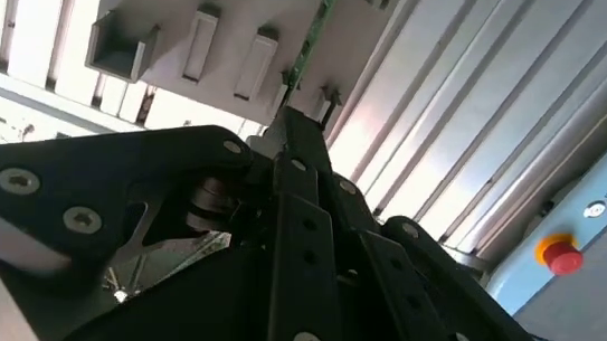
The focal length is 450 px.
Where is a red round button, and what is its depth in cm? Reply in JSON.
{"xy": [562, 257], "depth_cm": 37.9}
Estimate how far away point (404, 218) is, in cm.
13.0
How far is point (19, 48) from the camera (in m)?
0.355
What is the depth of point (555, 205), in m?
0.389
